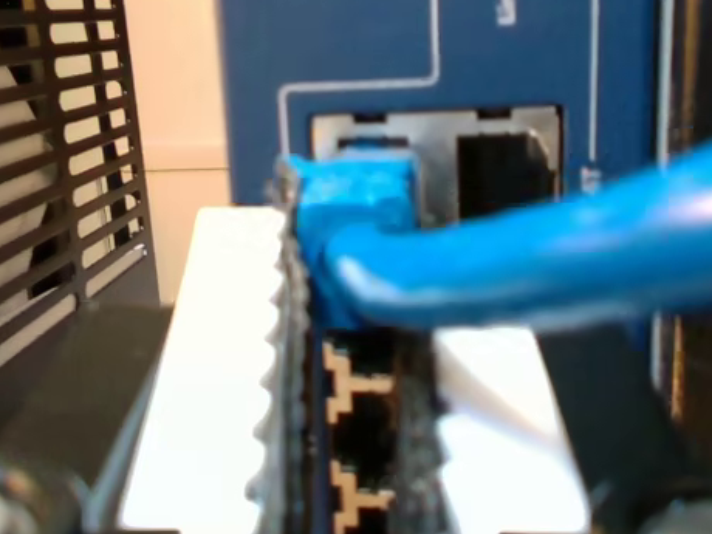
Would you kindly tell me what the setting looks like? It is a close-up view facing an upright panel, with a pale wall and a dark slatted structure behind it.
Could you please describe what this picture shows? A gripper holds a bright blue cable by its plug end in front of a dark blue panel with metal-framed openings.
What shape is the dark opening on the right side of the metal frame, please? Roughly rectangular
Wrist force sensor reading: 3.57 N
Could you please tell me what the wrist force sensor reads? The wrist force sensor reads 3.57 N.
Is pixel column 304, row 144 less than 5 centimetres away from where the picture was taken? No.
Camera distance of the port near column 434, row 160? 9.9 centimetres.
